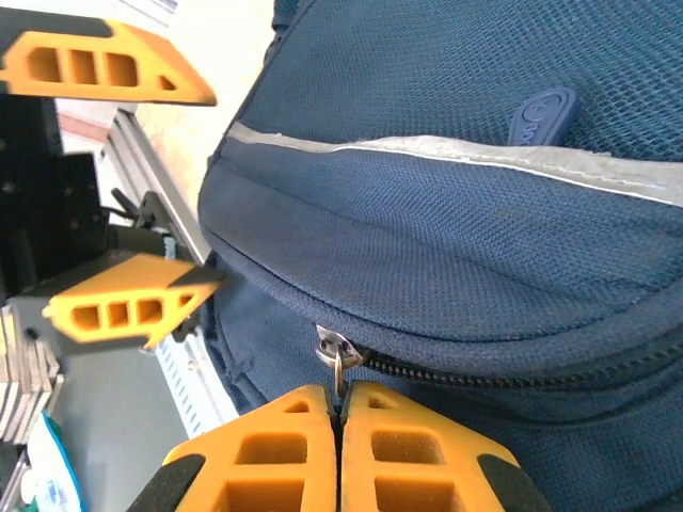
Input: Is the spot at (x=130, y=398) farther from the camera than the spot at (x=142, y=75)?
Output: yep
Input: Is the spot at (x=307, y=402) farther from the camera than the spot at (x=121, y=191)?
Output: nope
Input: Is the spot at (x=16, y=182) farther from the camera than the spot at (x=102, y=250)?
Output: nope
